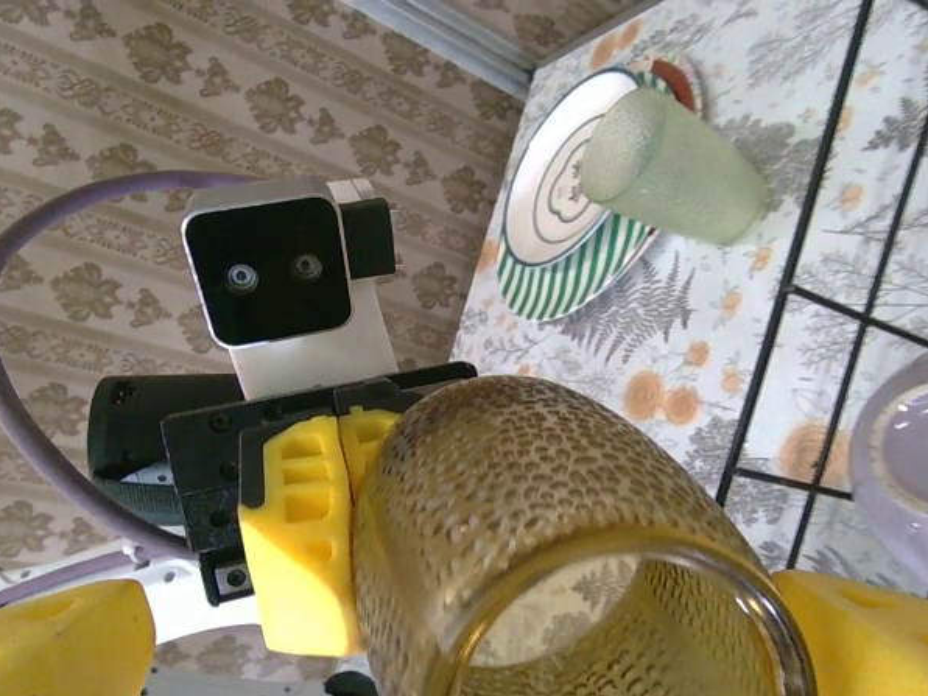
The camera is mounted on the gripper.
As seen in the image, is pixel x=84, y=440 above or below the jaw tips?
above
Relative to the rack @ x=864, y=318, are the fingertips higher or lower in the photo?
lower
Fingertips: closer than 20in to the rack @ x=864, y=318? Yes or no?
yes
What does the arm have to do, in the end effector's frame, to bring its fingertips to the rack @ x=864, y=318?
right by 7.6in, down by 0.9in and forward by 7.5in
